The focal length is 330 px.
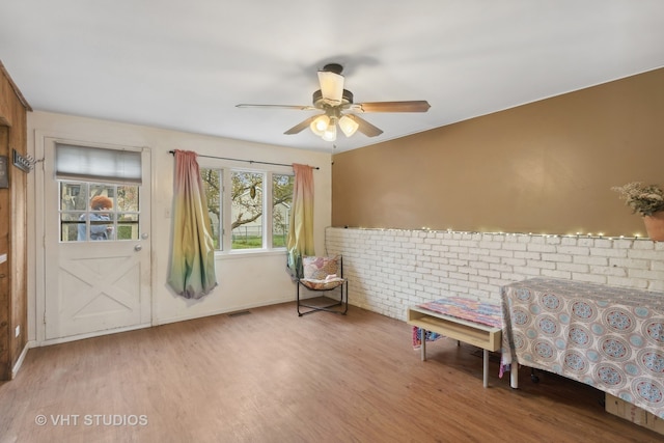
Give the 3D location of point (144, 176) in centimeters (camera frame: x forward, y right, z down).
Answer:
(384, -221, -53)

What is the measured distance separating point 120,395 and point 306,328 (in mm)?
1911

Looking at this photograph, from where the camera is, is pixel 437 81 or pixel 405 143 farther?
pixel 405 143

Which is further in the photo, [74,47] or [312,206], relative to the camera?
[312,206]

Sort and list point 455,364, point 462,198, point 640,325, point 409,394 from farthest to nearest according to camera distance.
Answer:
point 462,198
point 455,364
point 409,394
point 640,325

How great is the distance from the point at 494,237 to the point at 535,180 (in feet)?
2.10

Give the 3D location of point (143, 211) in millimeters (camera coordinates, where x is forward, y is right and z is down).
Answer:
(3854, -2227, -123)

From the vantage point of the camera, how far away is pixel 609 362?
2012mm

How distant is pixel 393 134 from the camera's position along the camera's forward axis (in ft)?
13.7

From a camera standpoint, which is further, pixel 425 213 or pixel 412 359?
pixel 425 213

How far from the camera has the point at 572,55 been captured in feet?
7.17

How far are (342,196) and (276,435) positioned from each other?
3726 millimetres

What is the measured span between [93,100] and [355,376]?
3.37 m

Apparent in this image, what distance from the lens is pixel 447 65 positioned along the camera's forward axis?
2.32 meters

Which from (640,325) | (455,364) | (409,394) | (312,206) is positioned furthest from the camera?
(312,206)

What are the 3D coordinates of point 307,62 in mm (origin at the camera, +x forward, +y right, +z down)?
(2262, -169, -1102)

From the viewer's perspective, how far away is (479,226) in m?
3.45

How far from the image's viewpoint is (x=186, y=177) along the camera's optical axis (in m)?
4.03

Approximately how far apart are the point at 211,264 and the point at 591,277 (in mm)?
3968

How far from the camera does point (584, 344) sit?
2109 millimetres

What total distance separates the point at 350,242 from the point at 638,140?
3.33 metres

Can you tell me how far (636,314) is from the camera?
1918 millimetres

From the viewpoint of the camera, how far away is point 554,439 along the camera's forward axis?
192 centimetres
